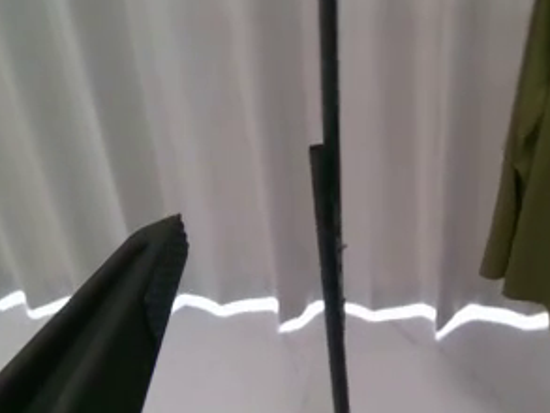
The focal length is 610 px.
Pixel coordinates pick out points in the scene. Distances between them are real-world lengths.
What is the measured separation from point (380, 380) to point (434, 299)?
0.288 m

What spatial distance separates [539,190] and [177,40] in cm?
90.9

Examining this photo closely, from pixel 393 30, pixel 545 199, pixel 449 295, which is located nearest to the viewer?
pixel 545 199

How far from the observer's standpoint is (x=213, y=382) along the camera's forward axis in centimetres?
146.2

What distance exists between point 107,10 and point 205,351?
82.5cm

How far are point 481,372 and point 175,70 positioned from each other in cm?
100.6

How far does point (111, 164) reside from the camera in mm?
1573

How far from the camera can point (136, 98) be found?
1499mm

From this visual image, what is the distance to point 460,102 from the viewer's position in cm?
134.7

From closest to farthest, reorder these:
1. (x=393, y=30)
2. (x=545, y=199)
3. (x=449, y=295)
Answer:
(x=545, y=199)
(x=393, y=30)
(x=449, y=295)

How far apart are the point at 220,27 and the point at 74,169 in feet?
1.729

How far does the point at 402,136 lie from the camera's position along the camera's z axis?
141.5 centimetres

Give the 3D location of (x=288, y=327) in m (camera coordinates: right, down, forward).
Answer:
(0.040, 0.322, 1.603)

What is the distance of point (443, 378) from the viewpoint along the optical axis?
1382 mm

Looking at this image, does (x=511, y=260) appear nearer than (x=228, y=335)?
Yes

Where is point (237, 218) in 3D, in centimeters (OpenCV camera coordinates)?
(-8.9, 3.5, 161.1)

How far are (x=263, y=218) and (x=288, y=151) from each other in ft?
0.648

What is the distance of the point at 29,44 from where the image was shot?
146.9 centimetres

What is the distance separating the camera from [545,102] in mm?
770

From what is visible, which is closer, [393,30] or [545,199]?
[545,199]

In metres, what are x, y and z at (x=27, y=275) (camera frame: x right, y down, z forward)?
(-0.672, 0.194, 1.785)

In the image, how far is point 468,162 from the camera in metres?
1.404
